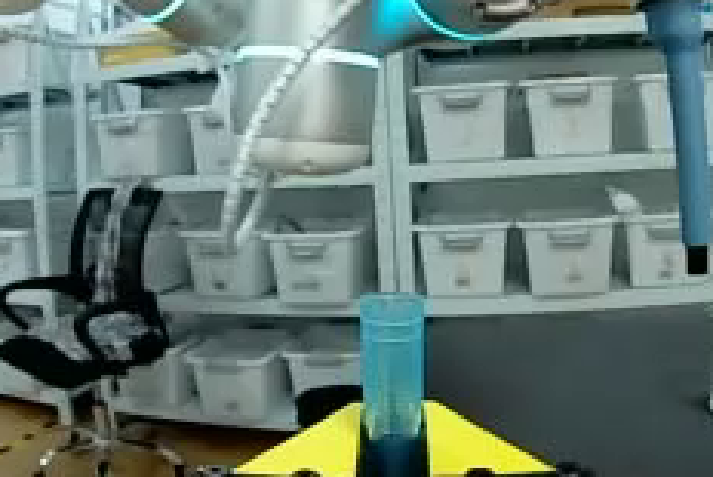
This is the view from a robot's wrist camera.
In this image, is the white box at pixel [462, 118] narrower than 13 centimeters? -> No.
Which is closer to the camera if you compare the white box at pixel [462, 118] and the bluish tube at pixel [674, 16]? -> The bluish tube, it seems.
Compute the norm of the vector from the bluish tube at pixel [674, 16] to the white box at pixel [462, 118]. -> They're about 178.3 centimeters apart.
